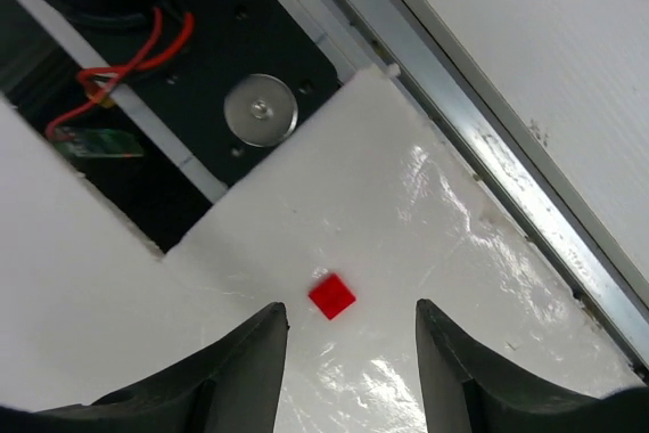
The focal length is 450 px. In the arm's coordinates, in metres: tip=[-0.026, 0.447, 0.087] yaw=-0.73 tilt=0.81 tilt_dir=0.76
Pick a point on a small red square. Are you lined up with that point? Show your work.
Small red square: pixel (330, 295)
Where the gripper would land if lowered straight down: (343, 285)
Offset right in the image ≈ -0.007 m
Offset up in the image ≈ -0.005 m
Image right, in the arm's axes = (cos(yaw), sin(yaw)) = (cos(-0.73), sin(-0.73)) = (0.745, -0.667)
Image up, in the arm's axes = (-sin(yaw), cos(yaw)) = (0.667, 0.745)
Move = offset right × image right + offset up × image up = -0.007 × (0.745, -0.667) + (-0.005) × (0.667, 0.745) = (-0.009, 0.001) m
Goal = tip + move = (-0.026, 0.447) + (-0.009, 0.001) = (-0.035, 0.448) m
Length of the move = √((-0.009)² + 0.001²) = 0.009 m
Lined up (within 0.02 m)? 0.009 < 0.02, so yes
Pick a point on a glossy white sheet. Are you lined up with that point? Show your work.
Glossy white sheet: pixel (362, 198)
Where the gripper would land if lowered straight down: (343, 285)
Offset right in the image ≈ 0.009 m
Offset up in the image ≈ 0.040 m
Image right, in the arm's axes = (cos(yaw), sin(yaw)) = (cos(-0.73), sin(-0.73)) = (0.745, -0.667)
Image up, in the arm's axes = (-sin(yaw), cos(yaw)) = (0.667, 0.745)
Move = offset right × image right + offset up × image up = 0.009 × (0.745, -0.667) + 0.040 × (0.667, 0.745) = (0.033, 0.024) m
Goal = tip + move = (-0.026, 0.447) + (0.033, 0.024) = (0.007, 0.471) m
Length of the move = √(0.033² + 0.024²) = 0.041 m
Lined up (within 0.02 m)? 0.041 ≥ 0.02, so no
